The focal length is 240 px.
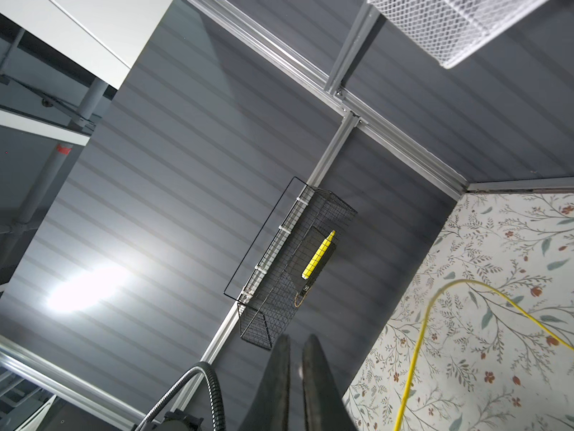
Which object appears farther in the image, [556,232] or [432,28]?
[556,232]

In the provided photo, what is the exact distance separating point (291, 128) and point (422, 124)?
0.334m

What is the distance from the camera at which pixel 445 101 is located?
465 mm

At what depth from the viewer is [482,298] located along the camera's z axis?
1.483 ft

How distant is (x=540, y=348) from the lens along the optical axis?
339mm

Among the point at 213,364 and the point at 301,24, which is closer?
the point at 301,24

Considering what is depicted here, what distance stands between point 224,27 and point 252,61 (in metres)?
0.107

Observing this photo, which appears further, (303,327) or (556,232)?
(303,327)

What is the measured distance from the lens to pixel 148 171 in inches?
26.16

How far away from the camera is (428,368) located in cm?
48.1

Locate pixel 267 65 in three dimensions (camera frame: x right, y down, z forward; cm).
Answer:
(-5.2, -38.7, 65.8)

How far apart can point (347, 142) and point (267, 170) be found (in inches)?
9.52

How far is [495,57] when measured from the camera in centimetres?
33.1

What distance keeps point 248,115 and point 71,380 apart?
828 millimetres

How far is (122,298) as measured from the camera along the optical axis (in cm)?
68.7

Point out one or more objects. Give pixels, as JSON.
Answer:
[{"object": "black wire basket", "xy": [289, 260]}]

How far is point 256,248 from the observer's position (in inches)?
27.23

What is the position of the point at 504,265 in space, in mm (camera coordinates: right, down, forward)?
(415, 89, 443)
